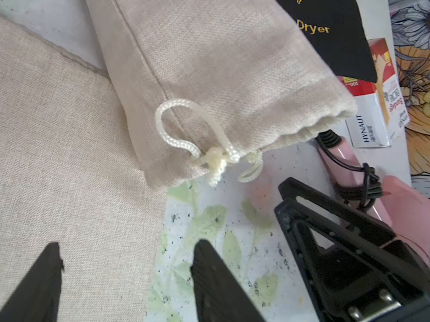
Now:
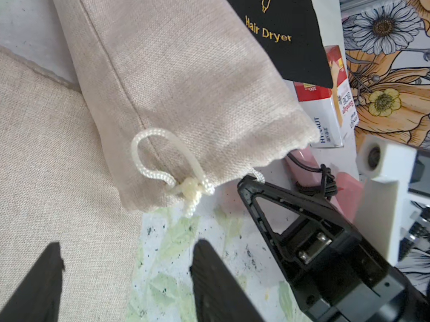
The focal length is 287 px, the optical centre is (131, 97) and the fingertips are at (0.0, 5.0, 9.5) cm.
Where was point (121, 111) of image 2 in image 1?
[146, 86]
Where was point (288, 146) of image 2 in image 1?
[318, 113]
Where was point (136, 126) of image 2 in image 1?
[161, 99]
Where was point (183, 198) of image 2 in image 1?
[208, 168]
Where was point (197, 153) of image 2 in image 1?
[222, 123]
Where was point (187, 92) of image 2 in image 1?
[211, 64]
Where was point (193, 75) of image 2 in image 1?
[218, 47]
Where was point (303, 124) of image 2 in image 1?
[335, 91]
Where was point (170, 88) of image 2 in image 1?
[194, 62]
